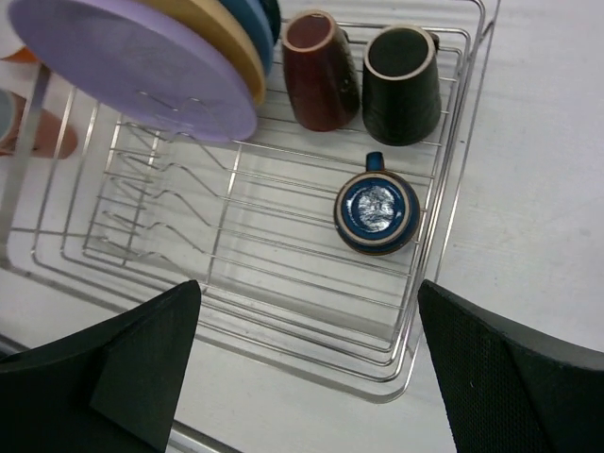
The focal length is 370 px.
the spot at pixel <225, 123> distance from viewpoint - 35.1 cm
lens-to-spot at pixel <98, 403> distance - 8.0 cm
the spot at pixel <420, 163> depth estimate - 35.3 cm
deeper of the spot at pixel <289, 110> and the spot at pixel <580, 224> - The spot at pixel <289, 110>
